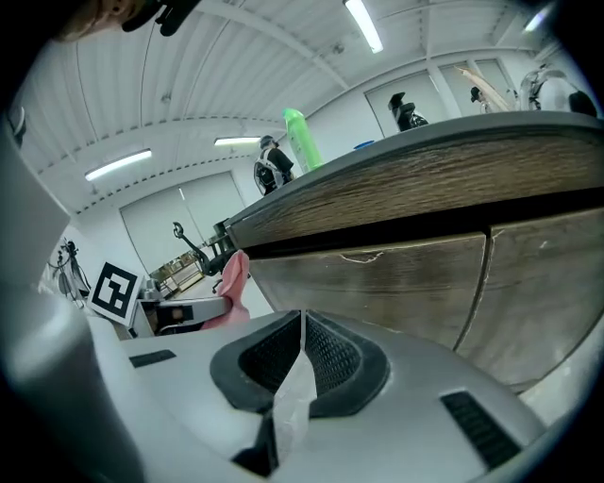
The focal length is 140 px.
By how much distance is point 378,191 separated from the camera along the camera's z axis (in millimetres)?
108

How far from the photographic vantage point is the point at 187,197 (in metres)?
3.309

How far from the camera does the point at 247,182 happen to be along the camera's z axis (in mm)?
4523

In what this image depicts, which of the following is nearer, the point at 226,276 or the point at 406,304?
the point at 406,304

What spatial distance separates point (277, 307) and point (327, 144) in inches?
155.66

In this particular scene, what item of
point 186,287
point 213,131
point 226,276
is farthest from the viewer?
point 186,287

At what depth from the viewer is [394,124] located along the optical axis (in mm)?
2279

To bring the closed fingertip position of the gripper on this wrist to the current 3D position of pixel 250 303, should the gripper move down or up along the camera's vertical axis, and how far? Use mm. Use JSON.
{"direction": "down", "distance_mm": 586}

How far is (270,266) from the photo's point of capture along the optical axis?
9.94 inches

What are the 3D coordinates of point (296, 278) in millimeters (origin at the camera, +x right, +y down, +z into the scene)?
(-10, 60, 227)

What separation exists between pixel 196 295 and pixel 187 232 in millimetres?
2127

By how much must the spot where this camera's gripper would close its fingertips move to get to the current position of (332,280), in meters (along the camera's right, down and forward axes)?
(0.047, -0.001, 0.080)

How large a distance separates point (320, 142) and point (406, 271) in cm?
410.1

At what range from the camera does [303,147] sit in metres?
0.314

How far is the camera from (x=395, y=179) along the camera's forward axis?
0.317 ft

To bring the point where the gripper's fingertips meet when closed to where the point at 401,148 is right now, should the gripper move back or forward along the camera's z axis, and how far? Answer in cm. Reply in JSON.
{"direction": "back", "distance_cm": 2.3}

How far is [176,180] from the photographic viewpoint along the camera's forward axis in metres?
2.975

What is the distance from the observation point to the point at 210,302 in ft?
0.561

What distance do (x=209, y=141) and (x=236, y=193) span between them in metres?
1.843

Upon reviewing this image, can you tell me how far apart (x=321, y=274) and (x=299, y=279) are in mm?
46

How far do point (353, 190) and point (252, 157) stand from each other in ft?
19.019

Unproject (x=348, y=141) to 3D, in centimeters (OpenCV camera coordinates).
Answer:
(108.4, -237.8, 293.0)

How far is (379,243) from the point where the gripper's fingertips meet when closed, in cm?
10.3

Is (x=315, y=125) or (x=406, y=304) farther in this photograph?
(x=315, y=125)

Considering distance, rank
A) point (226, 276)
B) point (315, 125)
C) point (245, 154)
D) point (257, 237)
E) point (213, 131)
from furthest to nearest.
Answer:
point (245, 154)
point (315, 125)
point (213, 131)
point (257, 237)
point (226, 276)

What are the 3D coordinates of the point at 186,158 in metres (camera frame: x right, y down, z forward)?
(-2.962, -2.127, 2.731)

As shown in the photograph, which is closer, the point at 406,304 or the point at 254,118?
the point at 406,304
